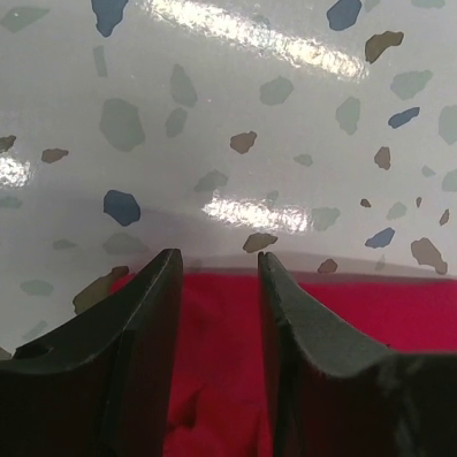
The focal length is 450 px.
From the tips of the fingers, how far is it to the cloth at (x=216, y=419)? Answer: 89 millimetres.
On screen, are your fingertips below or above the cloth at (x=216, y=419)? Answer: Above.
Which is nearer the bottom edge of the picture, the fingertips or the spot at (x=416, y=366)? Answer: The spot at (x=416, y=366).
